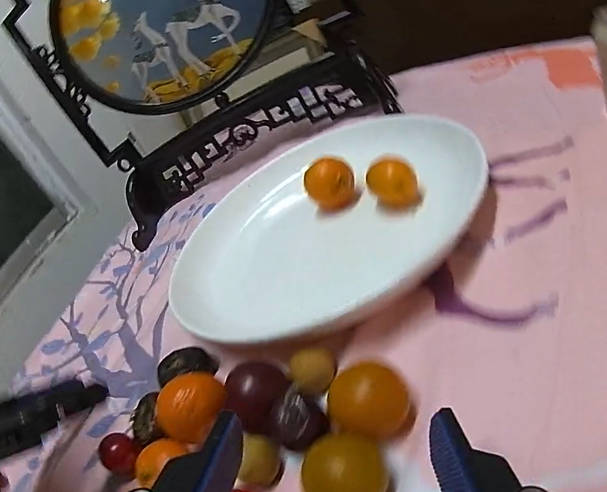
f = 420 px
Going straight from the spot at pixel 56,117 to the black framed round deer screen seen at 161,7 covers 106.0 cm.
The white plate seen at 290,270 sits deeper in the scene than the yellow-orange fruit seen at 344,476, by 16.7 cm.
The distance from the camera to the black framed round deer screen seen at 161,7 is 43.6 cm.
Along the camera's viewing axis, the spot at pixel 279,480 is 18.2 cm out.
